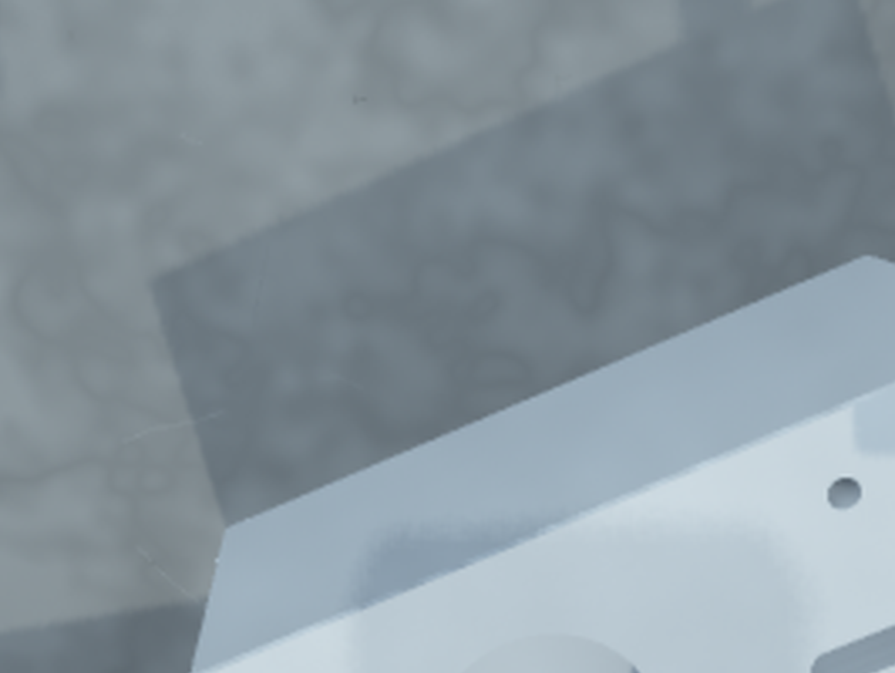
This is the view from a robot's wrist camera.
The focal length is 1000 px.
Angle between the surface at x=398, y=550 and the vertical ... 0°
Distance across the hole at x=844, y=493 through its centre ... 4 millimeters
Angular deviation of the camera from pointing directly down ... 15°
